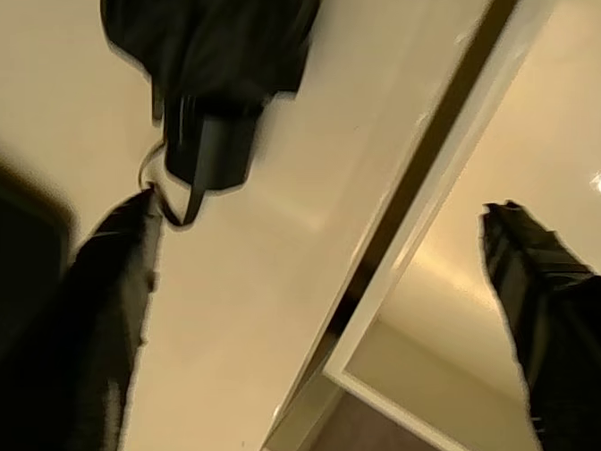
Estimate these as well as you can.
**Please report the distance between the lens and the spot at pixel 187,169.
1. 0.112 meters
2. 0.054 meters
3. 0.231 meters**
3

**More than 0.09 meters between the camera and the umbrella at 209,9?
1. No
2. Yes**
2

**Along the viewing direction, how far away is the spot at pixel 300,2?
1. 0.534 meters
2. 0.868 meters
3. 0.202 meters
4. 0.328 meters**
3

**I want to know how far the spot at pixel 201,143 is from the camera.
1. 0.225 meters
2. 0.371 meters**
1

**Depth of the spot at pixel 234,77 from the viewer?
1. 0.098 meters
2. 0.047 meters
3. 0.207 meters
4. 0.022 meters**
3

